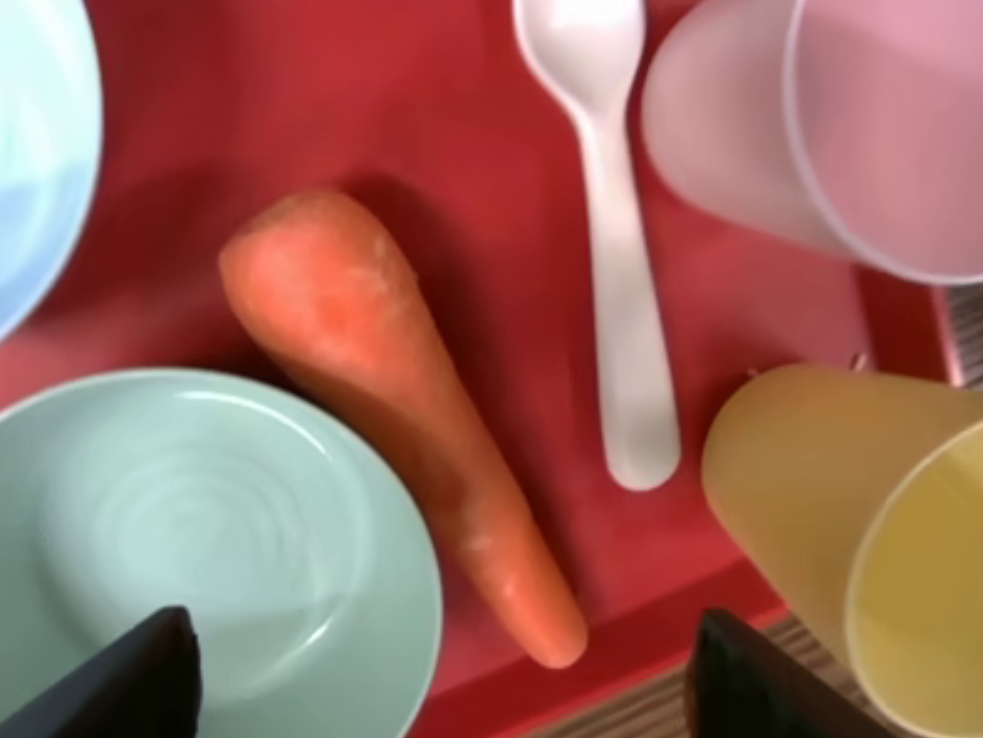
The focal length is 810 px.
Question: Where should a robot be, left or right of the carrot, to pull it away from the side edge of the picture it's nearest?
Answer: right

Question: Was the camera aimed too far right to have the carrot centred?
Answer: yes

